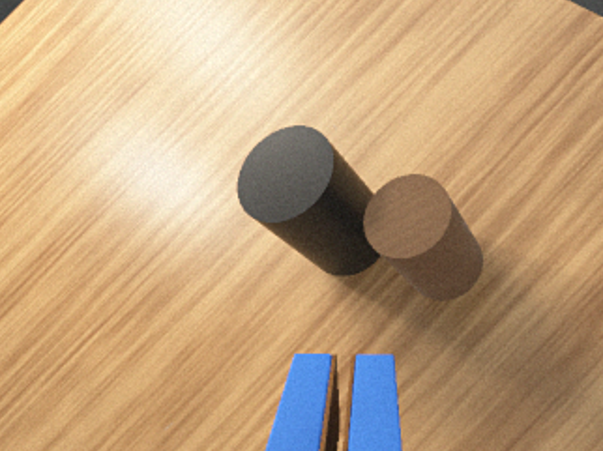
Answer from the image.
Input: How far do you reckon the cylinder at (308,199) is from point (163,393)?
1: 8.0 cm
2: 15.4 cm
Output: 2
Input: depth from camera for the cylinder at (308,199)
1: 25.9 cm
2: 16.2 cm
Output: 1
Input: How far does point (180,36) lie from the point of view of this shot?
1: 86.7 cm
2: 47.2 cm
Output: 2
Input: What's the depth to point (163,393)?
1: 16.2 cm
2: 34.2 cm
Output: 2
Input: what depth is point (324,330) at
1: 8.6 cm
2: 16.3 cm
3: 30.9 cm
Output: 3
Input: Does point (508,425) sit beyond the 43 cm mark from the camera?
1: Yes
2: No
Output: 2
